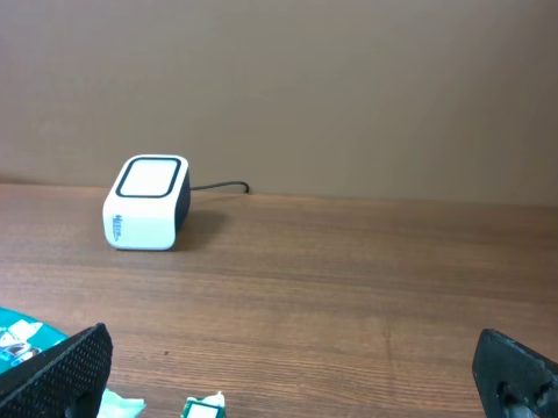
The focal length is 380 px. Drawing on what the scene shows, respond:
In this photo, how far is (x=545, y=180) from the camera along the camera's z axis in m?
0.58

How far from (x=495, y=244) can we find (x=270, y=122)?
0.37 meters

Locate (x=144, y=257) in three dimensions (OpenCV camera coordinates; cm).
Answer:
(-16.5, 5.9, 46.9)

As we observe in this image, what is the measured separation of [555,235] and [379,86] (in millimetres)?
328

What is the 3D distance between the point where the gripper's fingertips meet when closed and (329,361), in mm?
247

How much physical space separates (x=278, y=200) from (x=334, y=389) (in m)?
0.36

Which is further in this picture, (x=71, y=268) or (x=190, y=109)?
(x=190, y=109)

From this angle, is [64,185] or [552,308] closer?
[552,308]

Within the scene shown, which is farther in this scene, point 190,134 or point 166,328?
point 190,134

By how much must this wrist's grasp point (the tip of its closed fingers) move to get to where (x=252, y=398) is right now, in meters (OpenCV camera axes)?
(-0.023, 0.110, 0.192)

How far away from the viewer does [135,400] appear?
0.943ft

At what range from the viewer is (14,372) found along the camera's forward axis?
7.0 centimetres

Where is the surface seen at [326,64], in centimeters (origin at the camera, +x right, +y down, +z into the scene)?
(6.8, -20.9, 54.1)

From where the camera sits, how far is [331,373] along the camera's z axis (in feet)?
1.01

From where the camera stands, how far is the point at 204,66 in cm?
56.3

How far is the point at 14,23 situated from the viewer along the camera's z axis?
56.6cm

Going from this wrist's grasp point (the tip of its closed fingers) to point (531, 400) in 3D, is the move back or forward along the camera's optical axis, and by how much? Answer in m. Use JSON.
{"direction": "back", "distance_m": 0.024}

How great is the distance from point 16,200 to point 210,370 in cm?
50.4

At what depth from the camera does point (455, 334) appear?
34.4 cm

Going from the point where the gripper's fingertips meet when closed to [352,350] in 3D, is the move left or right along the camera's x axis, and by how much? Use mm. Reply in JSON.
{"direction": "right", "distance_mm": 62}

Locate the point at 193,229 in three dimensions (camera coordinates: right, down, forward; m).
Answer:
(-0.119, 0.028, 0.531)

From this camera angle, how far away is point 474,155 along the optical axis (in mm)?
576

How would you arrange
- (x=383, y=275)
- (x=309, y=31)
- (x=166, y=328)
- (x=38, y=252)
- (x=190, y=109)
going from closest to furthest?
1. (x=166, y=328)
2. (x=383, y=275)
3. (x=38, y=252)
4. (x=309, y=31)
5. (x=190, y=109)

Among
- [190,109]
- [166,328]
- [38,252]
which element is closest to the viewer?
[166,328]

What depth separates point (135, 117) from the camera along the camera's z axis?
0.61 metres

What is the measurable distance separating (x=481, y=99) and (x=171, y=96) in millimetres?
467

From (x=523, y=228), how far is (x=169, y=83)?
0.57 m
